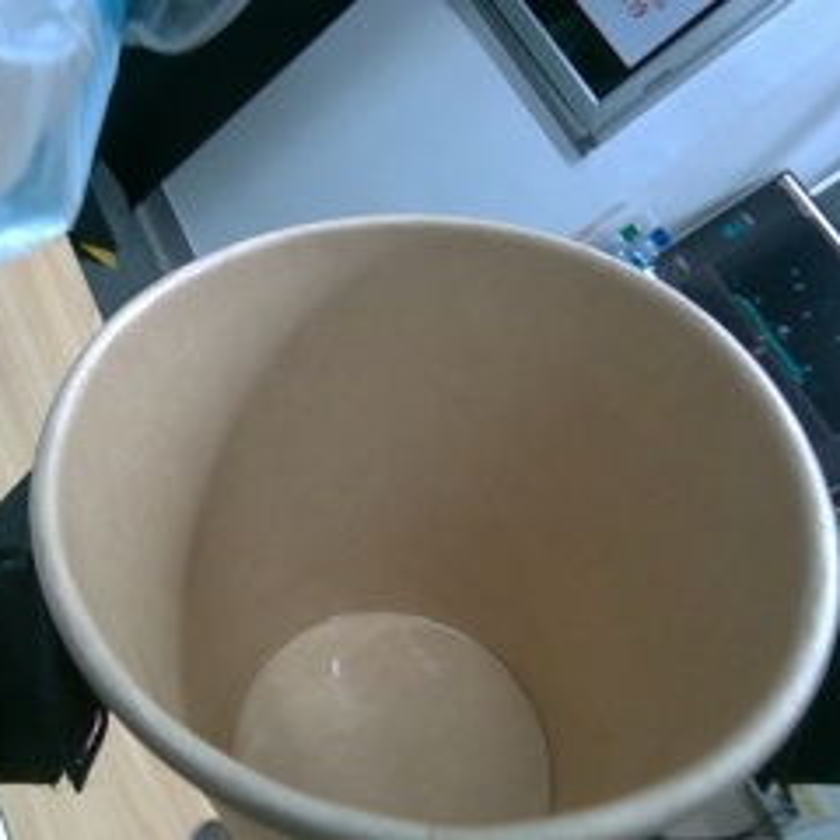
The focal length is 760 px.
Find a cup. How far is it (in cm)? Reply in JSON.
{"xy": [435, 530], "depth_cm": 13.6}
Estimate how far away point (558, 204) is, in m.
1.42
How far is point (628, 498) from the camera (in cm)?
9.5
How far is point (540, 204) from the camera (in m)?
1.44
